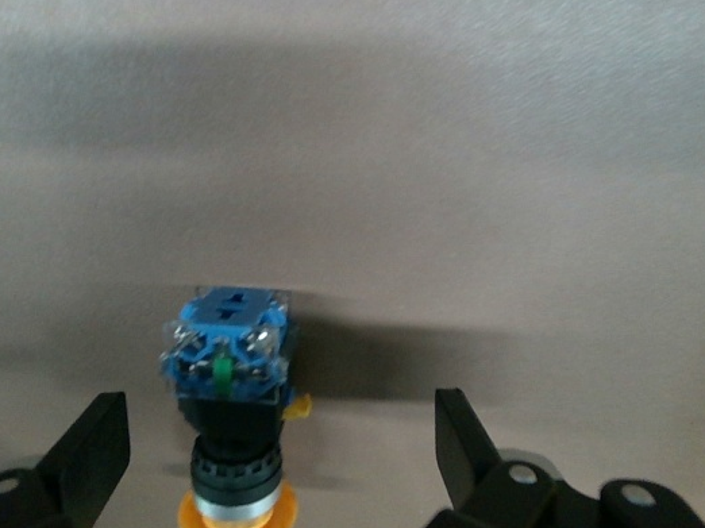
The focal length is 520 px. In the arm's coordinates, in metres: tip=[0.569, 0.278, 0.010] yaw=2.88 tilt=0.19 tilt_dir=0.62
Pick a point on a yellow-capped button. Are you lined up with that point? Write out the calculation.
Yellow-capped button: pixel (227, 357)
Where the gripper would land: (282, 400)
Gap right in the picture ≈ -0.013 m
Gap up in the picture ≈ 0.024 m
Picture right, in the arm's axes = (cos(yaw), sin(yaw)) = (cos(2.88), sin(2.88)) = (-0.966, 0.259)
Picture up, in the arm's axes = (-sin(yaw), cos(yaw)) = (-0.259, -0.966)
Move = gap right × picture right + gap up × picture up = -0.013 × (-0.966, 0.259) + 0.024 × (-0.259, -0.966) = (0.006, -0.027) m
Target = tip + move = (0.569, 0.278) + (0.006, -0.027) = (0.575, 0.251) m
Distance to move = √(0.006² + (-0.027)²) = 0.028 m
Lined up (within 0.02 m)? 0.028 ≥ 0.02, so no
